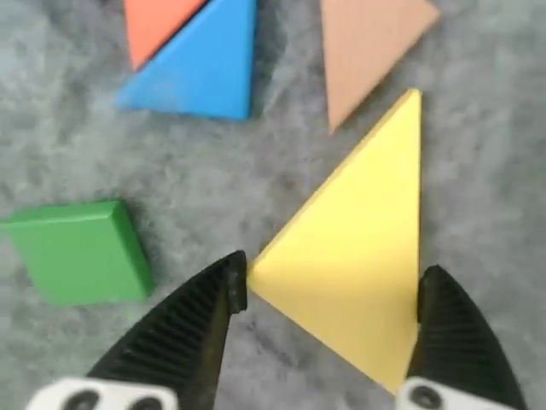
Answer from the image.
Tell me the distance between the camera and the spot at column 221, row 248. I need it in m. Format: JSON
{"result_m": 0.129}
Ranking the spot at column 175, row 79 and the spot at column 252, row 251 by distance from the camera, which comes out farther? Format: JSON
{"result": "spot at column 252, row 251"}
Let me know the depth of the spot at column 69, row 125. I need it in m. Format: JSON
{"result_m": 0.111}
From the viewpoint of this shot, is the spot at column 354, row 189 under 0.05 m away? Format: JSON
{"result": false}
